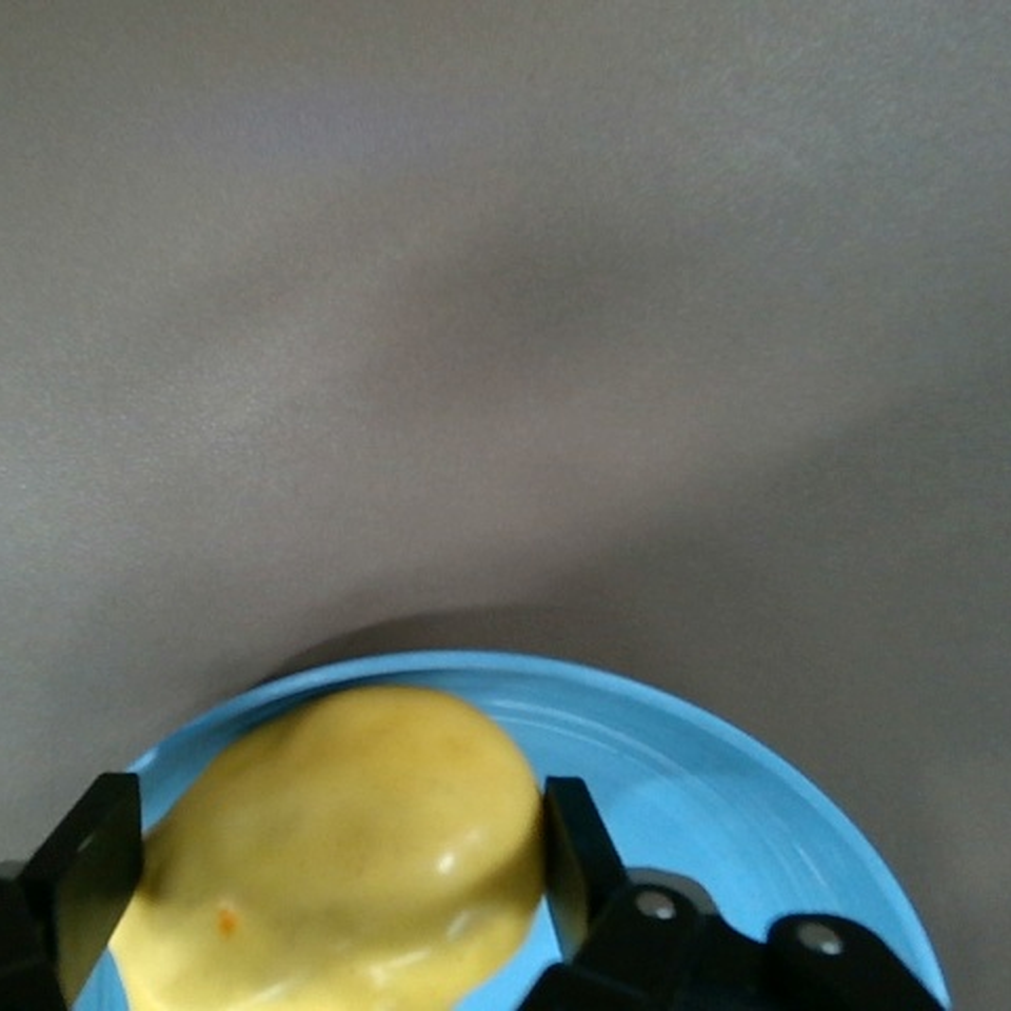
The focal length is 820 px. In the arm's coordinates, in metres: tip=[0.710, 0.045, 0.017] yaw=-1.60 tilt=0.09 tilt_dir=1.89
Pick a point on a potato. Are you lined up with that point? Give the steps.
Potato: at (346, 851)
Spot straight below the gripper: (347, 805)
Error right in the picture ≈ 0.004 m
Error up in the picture ≈ 0.006 m, ignoring height (the point only appears below the landing spot because of the viewpoint)
Picture right, in the arm's axes = (cos(yaw), sin(yaw)) = (cos(-1.60), sin(-1.60)) = (-0.029, -1.000)
Picture up, in the arm's axes = (-sin(yaw), cos(yaw)) = (1.000, -0.029)
Move = error right × picture right + error up × picture up = 0.004 × (-0.029, -1.000) + 0.006 × (1.000, -0.029) = (0.006, -0.004) m
New position = tip + move = (0.710, 0.045) + (0.006, -0.004) = (0.716, 0.041) m
Length of the move = √(0.006² + (-0.004)²) = 0.007 m
Lined up (within 0.02 m)? 0.007 < 0.02, so yes
